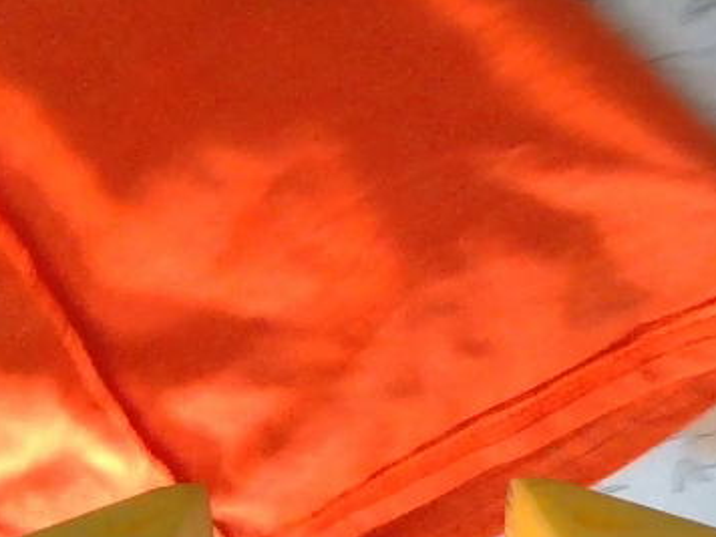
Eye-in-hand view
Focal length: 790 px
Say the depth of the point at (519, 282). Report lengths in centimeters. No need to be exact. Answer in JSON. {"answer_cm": 22}
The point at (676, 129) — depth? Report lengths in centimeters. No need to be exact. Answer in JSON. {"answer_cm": 20}
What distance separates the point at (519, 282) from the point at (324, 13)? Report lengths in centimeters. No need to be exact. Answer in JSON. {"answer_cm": 10}
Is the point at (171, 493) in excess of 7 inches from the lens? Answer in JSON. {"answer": false}
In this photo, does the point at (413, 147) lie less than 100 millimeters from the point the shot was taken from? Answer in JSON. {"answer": false}
